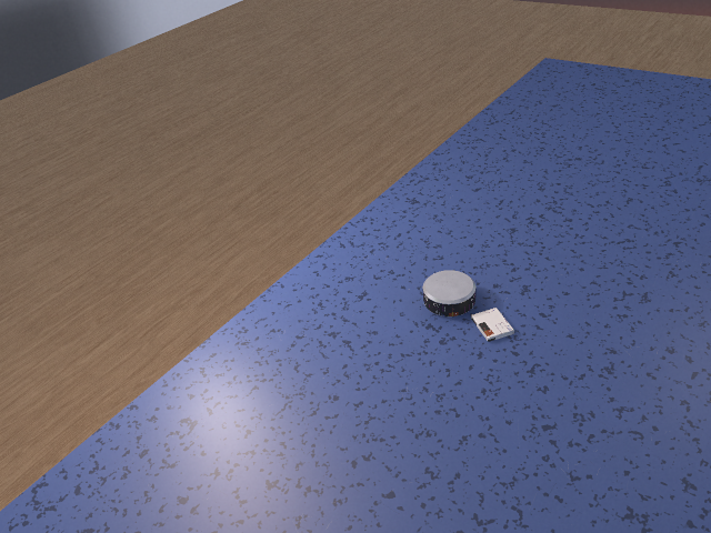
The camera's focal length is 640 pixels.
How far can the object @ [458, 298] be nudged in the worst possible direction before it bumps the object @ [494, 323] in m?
About 0.013 m
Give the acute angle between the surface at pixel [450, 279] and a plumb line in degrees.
About 90 deg
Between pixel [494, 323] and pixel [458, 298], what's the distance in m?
About 0.068 m
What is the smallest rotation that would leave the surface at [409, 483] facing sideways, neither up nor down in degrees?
About 90 deg
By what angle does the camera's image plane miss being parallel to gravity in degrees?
About 37 deg
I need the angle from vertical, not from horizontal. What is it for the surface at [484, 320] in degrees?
About 89 deg
